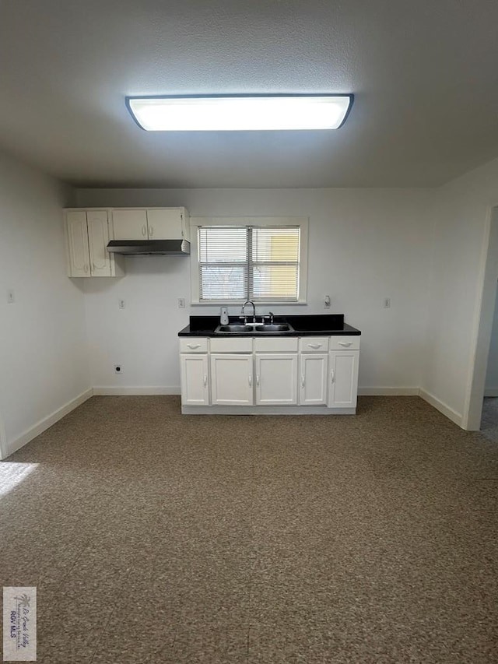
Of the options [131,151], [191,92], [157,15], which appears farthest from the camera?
[131,151]

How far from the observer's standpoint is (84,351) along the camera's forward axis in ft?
13.1

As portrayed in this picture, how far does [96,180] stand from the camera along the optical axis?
3.47 metres

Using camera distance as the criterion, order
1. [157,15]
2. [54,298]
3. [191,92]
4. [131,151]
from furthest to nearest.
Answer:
[54,298], [131,151], [191,92], [157,15]

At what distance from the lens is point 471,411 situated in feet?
10.3

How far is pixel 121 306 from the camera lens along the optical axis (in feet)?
13.0

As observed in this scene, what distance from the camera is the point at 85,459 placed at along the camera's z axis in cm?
267

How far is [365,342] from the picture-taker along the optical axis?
400cm

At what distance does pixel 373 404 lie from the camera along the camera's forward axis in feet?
12.5

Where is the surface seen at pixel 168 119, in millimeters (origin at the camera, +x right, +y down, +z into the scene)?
(-507, -1337, 1997)

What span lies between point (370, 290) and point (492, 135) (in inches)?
74.3

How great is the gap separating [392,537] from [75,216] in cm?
406

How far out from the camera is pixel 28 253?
299 centimetres

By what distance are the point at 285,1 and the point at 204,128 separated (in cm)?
97

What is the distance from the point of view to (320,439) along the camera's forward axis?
300cm

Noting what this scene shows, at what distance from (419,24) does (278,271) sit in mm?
2670

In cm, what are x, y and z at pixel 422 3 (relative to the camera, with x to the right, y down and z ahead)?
(66, -125, 121)

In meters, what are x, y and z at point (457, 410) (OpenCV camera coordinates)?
(2.18, 0.82, 3.32)

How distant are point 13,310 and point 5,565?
6.50 feet

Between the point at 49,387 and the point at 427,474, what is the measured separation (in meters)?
3.59

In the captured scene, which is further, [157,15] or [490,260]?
[490,260]

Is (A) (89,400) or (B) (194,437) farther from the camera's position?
(A) (89,400)

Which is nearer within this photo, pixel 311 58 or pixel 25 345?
pixel 311 58
